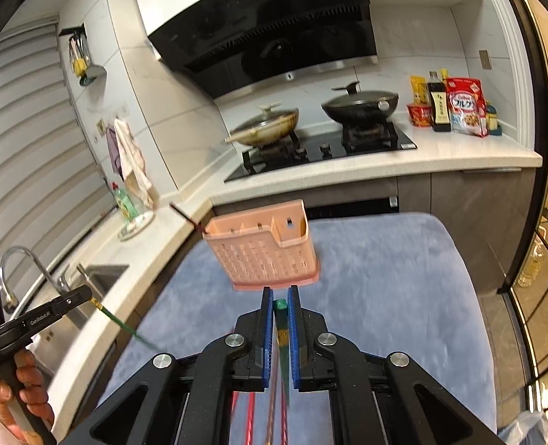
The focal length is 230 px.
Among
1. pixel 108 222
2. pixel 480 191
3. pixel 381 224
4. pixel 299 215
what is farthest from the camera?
pixel 108 222

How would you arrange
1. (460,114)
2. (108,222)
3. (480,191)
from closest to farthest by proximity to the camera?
(480,191), (460,114), (108,222)

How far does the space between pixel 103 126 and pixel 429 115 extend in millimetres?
1495

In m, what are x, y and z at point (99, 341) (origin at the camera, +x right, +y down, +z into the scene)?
(-0.420, 0.271, 0.384)

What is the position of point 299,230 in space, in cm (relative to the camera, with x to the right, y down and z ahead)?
(4.8, 1.5, 44.0)

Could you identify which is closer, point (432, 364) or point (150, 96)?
point (432, 364)

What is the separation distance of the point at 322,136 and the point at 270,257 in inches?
34.49

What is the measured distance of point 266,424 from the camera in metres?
0.232

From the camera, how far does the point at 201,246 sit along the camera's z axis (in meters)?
0.687

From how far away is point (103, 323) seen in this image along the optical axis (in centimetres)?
42.3

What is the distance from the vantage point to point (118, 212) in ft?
3.447

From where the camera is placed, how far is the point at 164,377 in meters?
0.052

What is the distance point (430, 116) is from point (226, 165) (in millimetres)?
1059

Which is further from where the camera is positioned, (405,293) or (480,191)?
(480,191)

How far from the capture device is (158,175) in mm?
897

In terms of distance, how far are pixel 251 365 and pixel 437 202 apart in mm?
822

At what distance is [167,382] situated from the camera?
5.1cm

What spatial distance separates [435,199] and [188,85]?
1.219 m

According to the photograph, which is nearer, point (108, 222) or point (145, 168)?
point (145, 168)

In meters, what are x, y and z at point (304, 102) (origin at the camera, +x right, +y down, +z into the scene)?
(0.155, -0.642, 1.123)

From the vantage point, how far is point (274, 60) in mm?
921

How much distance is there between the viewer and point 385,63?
2.867 feet

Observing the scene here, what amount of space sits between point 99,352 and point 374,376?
0.605m
